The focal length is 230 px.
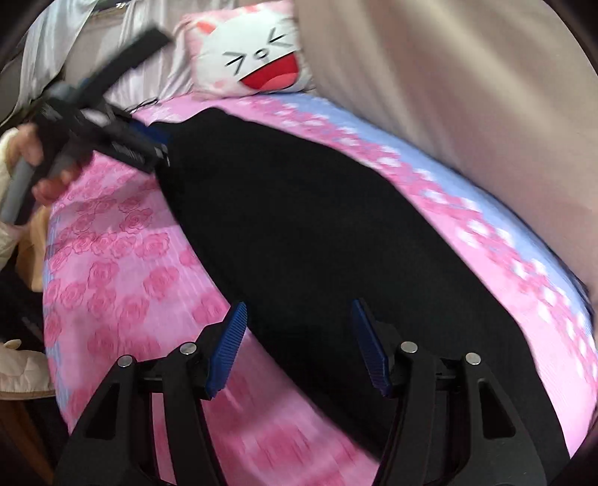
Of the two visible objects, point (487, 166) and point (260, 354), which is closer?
point (260, 354)

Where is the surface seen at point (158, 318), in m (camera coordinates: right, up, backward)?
(-0.091, -0.048, -0.124)

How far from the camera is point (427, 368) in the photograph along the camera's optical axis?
5.6 cm

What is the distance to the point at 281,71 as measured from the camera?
0.47m

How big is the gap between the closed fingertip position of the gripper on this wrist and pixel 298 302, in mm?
18

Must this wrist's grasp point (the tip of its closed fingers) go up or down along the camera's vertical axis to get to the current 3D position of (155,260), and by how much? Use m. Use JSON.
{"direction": "up", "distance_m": 0.024}

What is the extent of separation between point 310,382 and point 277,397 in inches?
0.81

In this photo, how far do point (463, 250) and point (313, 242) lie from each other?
0.17 m

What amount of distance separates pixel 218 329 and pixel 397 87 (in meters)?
0.42

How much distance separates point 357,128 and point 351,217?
282 mm

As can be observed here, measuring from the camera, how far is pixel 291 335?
5.19 inches

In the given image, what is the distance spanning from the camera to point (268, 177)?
233 millimetres

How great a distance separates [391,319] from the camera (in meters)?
0.15

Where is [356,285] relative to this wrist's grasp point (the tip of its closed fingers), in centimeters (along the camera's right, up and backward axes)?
(4.0, 0.7, -3.1)

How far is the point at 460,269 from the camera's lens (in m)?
0.18

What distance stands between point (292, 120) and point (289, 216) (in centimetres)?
27.5

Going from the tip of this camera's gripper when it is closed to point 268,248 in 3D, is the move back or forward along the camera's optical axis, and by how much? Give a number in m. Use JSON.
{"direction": "forward", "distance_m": 0.044}

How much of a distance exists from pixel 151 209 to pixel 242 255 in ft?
0.37

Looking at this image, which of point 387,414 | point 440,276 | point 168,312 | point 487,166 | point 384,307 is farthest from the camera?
point 487,166

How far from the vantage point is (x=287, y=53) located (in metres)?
0.44

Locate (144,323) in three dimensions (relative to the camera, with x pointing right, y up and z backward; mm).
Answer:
(-101, -52, -119)

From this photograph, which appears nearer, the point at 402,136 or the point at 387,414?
the point at 387,414

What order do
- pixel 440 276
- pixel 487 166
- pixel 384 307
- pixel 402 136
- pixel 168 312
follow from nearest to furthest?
pixel 168 312
pixel 384 307
pixel 440 276
pixel 487 166
pixel 402 136

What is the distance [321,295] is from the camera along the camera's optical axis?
0.498ft

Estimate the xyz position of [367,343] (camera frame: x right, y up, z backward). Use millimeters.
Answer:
(28, -40, -85)

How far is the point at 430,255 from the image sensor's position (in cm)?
19.1
